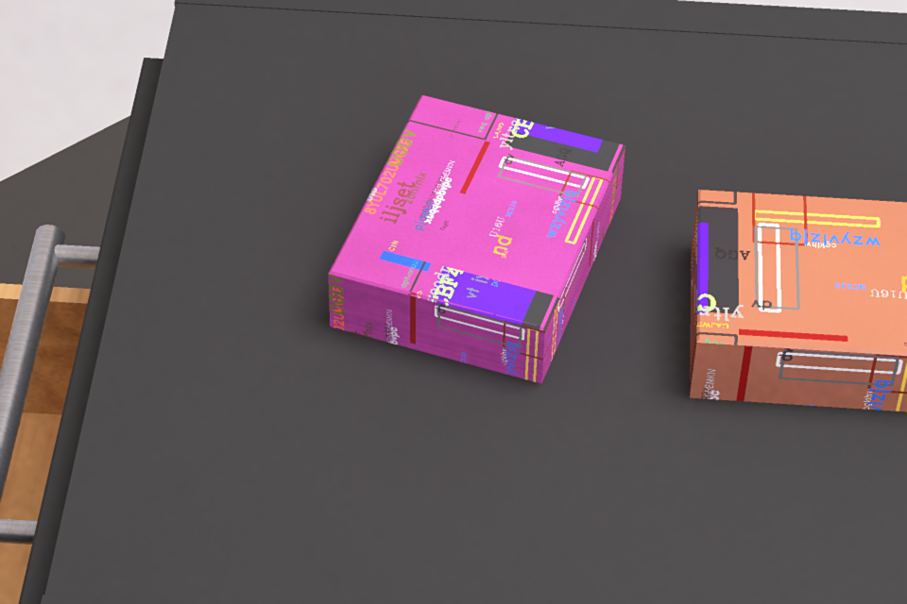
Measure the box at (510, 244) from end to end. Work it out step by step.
True size ≈ 7.6 cm
Edge pixels: (364, 205), (590, 266)
Size in pixels = √((590 - 364)² + (266 - 205)²) = 234 px
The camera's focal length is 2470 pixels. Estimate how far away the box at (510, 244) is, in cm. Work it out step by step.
Distance = focal length · true size / size in pixels = 2470 · 7.6 / 234 = 80.2 cm
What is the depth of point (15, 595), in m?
0.984
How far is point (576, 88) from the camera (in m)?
0.869
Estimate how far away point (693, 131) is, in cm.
85.5
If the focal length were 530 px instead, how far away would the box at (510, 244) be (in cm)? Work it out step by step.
Distance = focal length · true size / size in pixels = 530 · 7.6 / 234 = 17.2 cm
